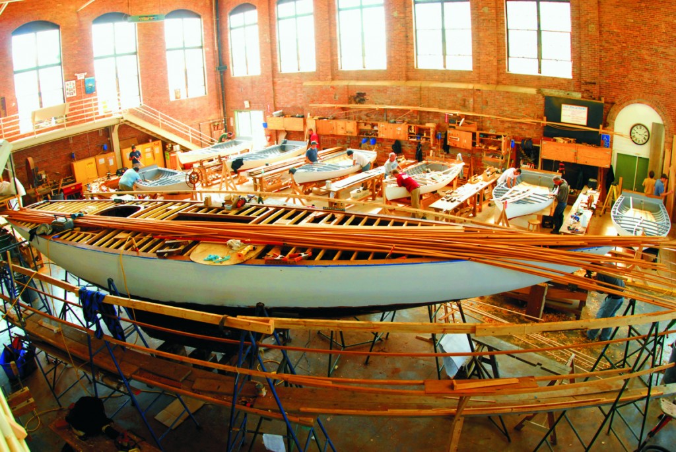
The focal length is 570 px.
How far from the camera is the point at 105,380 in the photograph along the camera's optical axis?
758 centimetres

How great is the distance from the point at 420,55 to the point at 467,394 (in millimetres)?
16713

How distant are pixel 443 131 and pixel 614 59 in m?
5.90

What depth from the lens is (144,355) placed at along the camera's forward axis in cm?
781

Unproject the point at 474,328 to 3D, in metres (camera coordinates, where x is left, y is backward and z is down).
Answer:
(-1.45, -6.06, 1.09)

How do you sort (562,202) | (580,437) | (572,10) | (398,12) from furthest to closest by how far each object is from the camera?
(398,12)
(572,10)
(562,202)
(580,437)

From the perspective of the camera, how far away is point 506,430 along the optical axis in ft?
24.5

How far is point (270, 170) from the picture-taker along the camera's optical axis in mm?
17547

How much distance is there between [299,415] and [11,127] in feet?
52.9

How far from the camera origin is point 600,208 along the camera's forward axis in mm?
16109

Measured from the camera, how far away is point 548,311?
1056 centimetres

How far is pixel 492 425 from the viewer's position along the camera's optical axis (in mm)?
7738

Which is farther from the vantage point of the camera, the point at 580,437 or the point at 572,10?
the point at 572,10

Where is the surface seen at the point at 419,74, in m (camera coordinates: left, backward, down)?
(-2.93, -20.56, -5.43)

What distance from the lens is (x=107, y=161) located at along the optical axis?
20.8 meters

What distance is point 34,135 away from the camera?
18188 mm

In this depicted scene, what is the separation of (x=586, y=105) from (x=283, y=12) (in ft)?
41.4

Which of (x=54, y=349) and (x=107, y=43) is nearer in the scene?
(x=54, y=349)

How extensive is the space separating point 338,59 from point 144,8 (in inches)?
303

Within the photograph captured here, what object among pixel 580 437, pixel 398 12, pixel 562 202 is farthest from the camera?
pixel 398 12

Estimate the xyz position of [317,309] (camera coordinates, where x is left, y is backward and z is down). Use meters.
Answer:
(0.29, -8.32, 1.21)

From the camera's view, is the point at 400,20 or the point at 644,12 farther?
the point at 400,20

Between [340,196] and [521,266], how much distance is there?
9.05 metres
